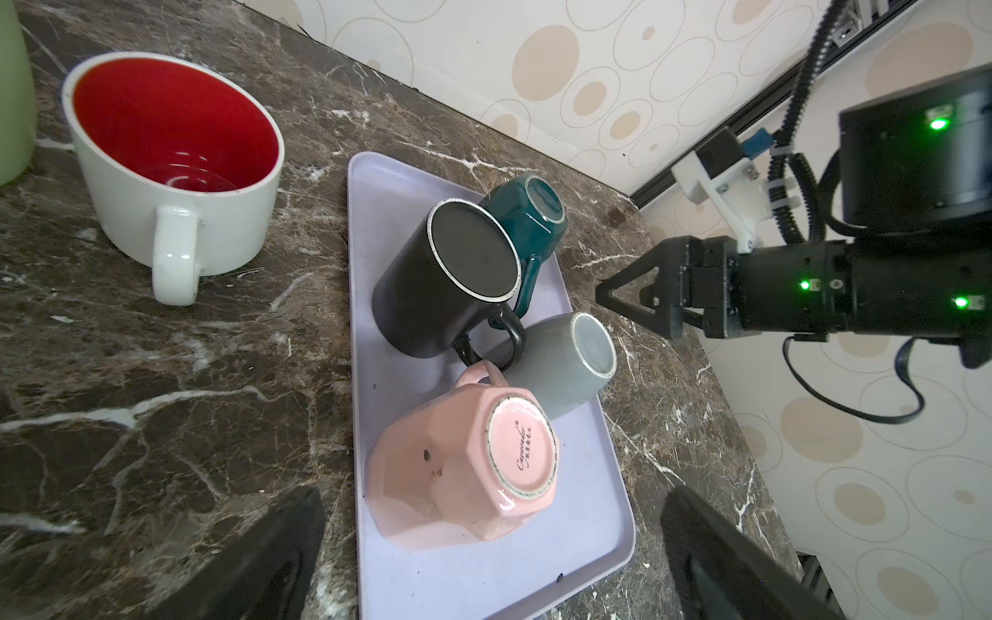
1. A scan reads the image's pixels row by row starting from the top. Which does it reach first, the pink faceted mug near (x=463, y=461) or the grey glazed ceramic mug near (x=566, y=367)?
The grey glazed ceramic mug
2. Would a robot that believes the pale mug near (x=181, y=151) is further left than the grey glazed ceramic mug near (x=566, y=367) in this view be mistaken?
No
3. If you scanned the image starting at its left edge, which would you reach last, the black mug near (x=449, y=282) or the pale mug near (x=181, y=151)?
The black mug
